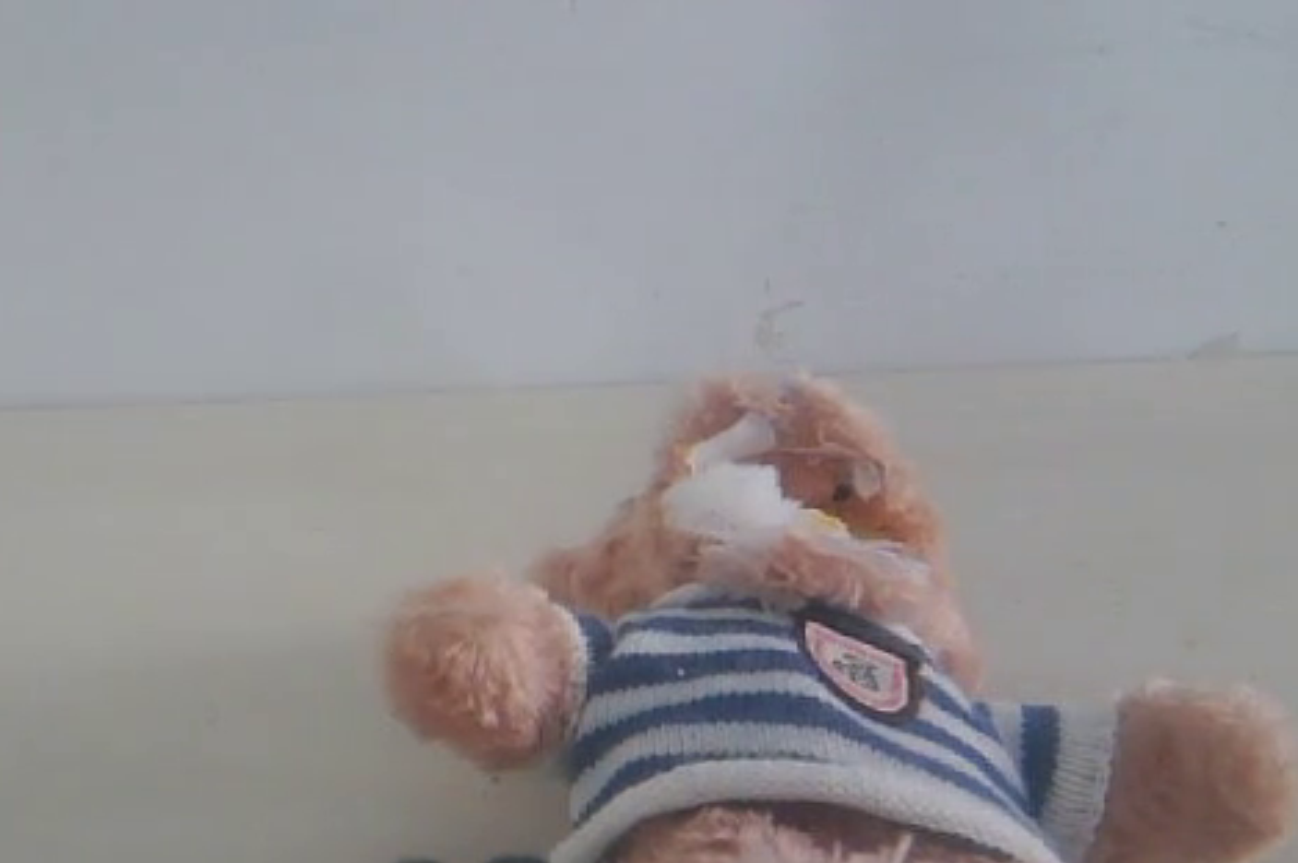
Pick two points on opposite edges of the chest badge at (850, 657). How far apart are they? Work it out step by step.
Actual span ≈ 3.1 cm
Opposite edges: (798, 628), (921, 698)
Span in pixels = √((921 - 798)² + (698 - 628)²) = 142 px
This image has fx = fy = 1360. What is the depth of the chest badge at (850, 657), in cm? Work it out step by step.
Depth = focal length × actual span / span in pixels = 1360 × 3.1 / 142 = 29.7 cm
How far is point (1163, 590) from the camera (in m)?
0.513
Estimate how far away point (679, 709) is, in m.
0.301
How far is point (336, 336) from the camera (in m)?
0.666
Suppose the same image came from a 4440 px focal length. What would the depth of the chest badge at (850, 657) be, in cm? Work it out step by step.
Depth = focal length × actual span / span in pixels = 4440 × 3.1 / 142 = 96.9 cm
